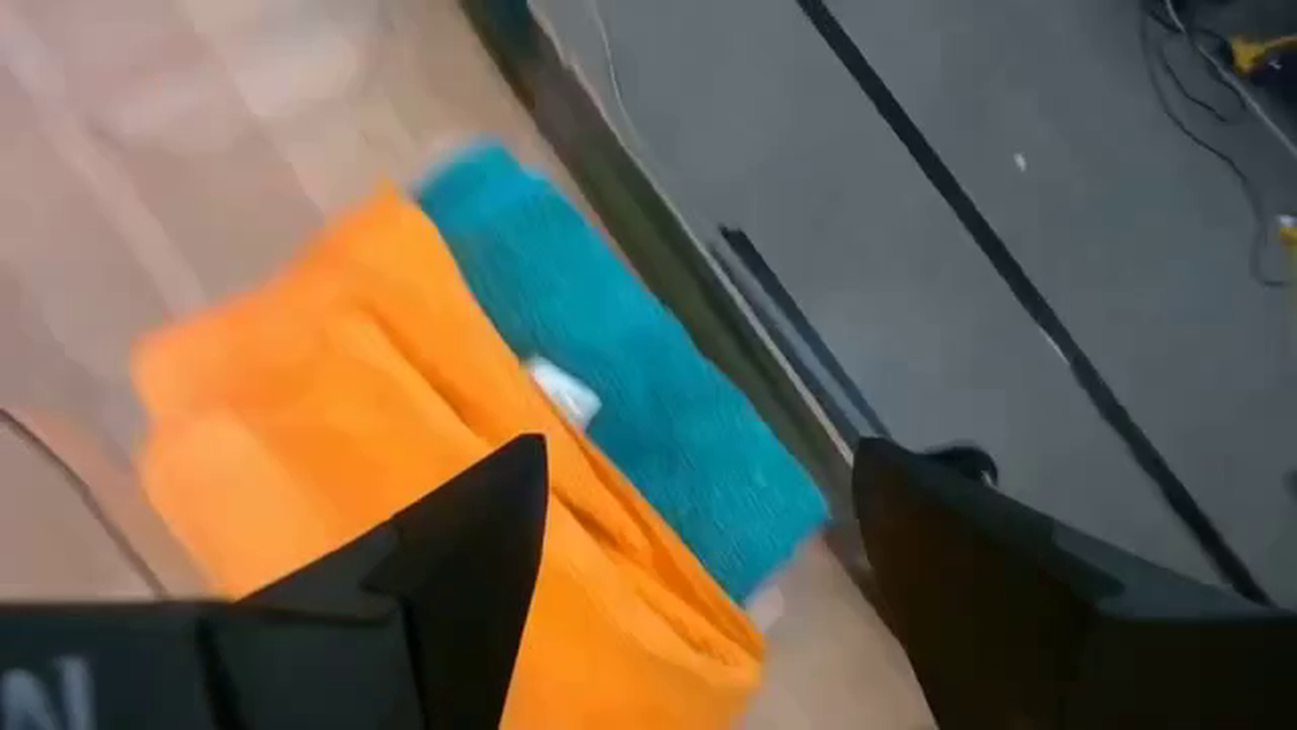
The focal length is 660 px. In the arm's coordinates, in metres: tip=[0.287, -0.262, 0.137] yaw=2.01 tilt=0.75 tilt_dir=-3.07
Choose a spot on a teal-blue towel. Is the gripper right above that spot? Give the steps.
Teal-blue towel: pixel (606, 406)
Spot straight below the gripper: (609, 518)
Offset right in the picture ≈ 0.001 m
Offset up in the picture ≈ 0.032 m
Picture right, in the arm's axes = (cos(yaw), sin(yaw)) = (cos(2.01), sin(2.01)) = (-0.425, 0.905)
Picture up, in the arm's axes = (-sin(yaw), cos(yaw)) = (-0.905, -0.425)
Move = offset right · picture right + offset up · picture up = 0.001 · (-0.425, 0.905) + 0.032 · (-0.905, -0.425) = (-0.029, -0.013) m
Target = tip + move = (0.287, -0.262) + (-0.029, -0.013) = (0.258, -0.275) m
Distance to move = √((-0.029)² + (-0.013)²) = 0.032 m
Lined up (within 0.02 m)? 0.032 ≥ 0.02, so no
